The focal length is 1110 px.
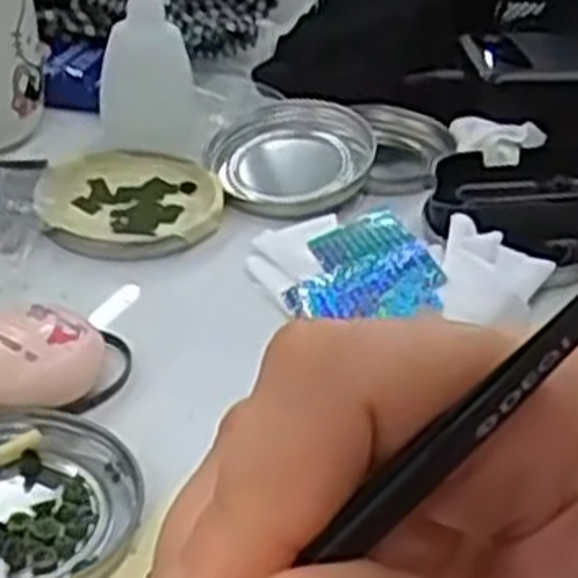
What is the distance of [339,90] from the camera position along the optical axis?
1.881 feet

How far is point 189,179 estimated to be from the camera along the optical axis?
507mm

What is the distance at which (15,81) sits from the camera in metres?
0.51

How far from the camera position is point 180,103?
1.763 feet

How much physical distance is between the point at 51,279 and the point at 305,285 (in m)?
0.10

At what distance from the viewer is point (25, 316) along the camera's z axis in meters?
0.38

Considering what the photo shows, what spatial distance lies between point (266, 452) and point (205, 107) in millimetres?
432

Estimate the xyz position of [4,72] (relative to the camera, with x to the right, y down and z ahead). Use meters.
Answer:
(-0.130, -0.098, 0.506)

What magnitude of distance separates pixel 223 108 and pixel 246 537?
441mm

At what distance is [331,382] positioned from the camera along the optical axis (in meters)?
0.14

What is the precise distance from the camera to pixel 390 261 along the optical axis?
431 mm

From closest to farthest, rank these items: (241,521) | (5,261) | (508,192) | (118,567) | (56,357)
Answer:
1. (241,521)
2. (118,567)
3. (56,357)
4. (5,261)
5. (508,192)

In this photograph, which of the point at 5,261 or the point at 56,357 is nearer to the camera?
the point at 56,357

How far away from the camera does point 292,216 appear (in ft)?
1.60

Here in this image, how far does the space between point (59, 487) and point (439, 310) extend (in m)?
0.16

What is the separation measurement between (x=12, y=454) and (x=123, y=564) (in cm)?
5.8

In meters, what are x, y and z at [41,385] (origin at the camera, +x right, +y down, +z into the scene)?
(-0.082, 0.032, 0.368)

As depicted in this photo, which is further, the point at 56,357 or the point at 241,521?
the point at 56,357

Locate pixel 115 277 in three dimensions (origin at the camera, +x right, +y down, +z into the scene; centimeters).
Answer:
(-7.0, -0.5, 44.4)

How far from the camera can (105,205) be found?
0.49 metres

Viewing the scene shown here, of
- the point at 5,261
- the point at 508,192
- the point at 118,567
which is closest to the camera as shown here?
the point at 118,567

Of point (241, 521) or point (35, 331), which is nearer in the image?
point (241, 521)

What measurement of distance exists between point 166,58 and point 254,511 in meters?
0.41
